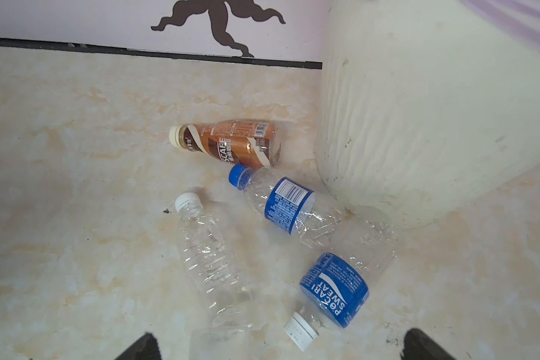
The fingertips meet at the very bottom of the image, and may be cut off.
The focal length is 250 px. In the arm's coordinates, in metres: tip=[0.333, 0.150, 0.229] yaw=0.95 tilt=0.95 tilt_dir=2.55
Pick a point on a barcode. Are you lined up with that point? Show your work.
Barcode: at (289, 190)
Where the gripper would land, going straight down: (284, 343)
Error right in the picture ≈ 0.009 m
Error up in the picture ≈ 0.153 m
Picture right, in the arm's axes = (cos(yaw), sin(yaw)) = (cos(0.95), sin(0.95)) = (0.582, 0.813)
Picture up, in the arm's axes = (-sin(yaw), cos(yaw)) = (-0.813, 0.582)
Move = error right × picture right + error up × picture up = 0.009 × (0.582, 0.813) + 0.153 × (-0.813, 0.582) = (-0.119, 0.096) m
Goal = tip + move = (0.333, 0.150) + (-0.119, 0.096) = (0.214, 0.246) m
Length of the move = √((-0.119)² + 0.096²) = 0.153 m
Lined up (within 0.02 m)? 0.153 ≥ 0.02, so no
